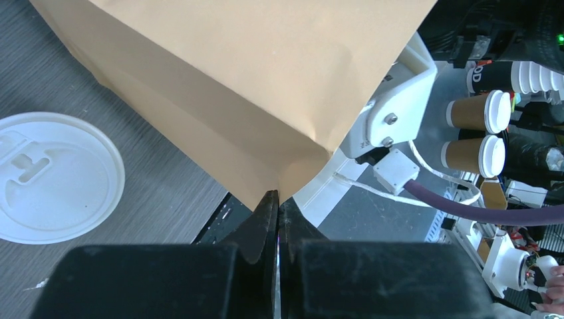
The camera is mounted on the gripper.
Prompt: Give the depth of the spot at pixel (93, 226) relative to the camera. No need to be exact.
Response: 8 inches

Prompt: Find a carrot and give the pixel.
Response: I can't tell, because I don't see any carrot.

Prompt: Is the spot at pixel (21, 38) further away from the camera than the spot at pixel (78, 216)? Yes or no?
Response: Yes

